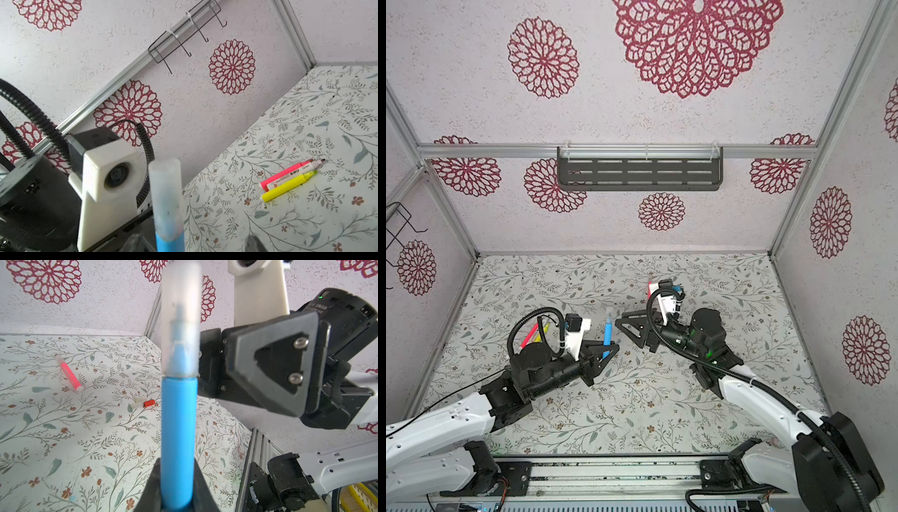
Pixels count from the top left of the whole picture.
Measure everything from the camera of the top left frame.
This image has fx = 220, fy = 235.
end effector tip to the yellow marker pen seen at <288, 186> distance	401 mm
